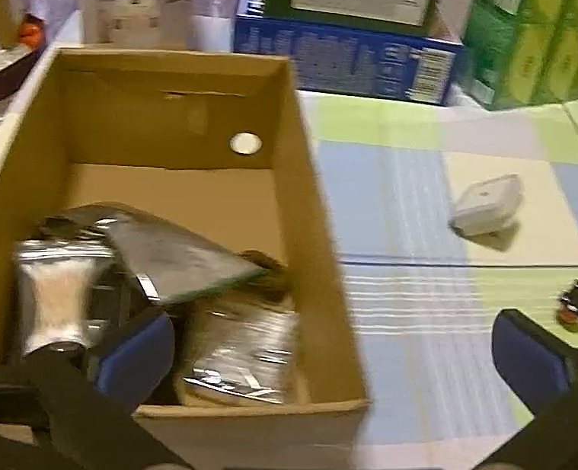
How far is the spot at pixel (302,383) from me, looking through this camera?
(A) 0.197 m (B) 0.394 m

(B)

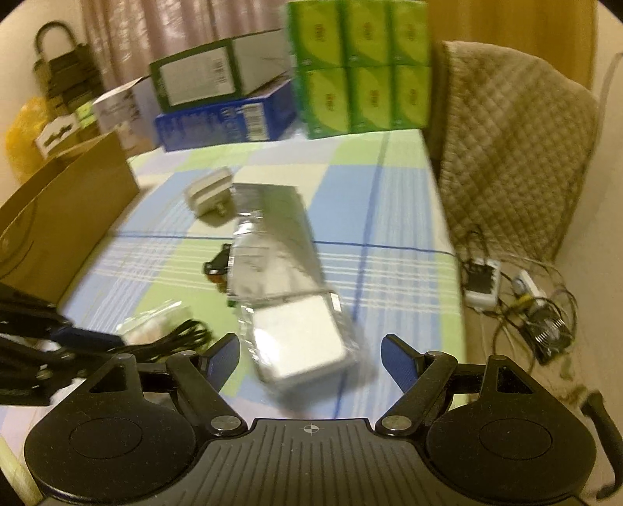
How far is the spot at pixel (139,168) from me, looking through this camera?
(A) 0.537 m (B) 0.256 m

(A)

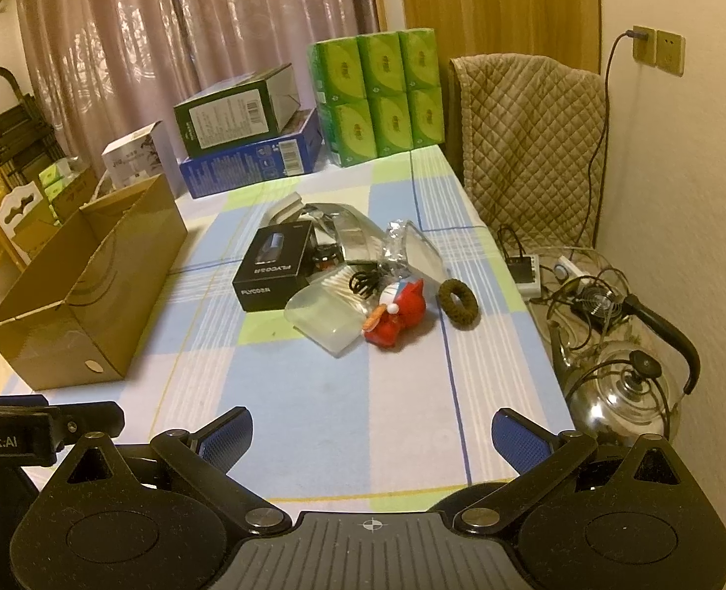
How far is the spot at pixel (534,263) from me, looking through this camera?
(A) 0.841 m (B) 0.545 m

(A)

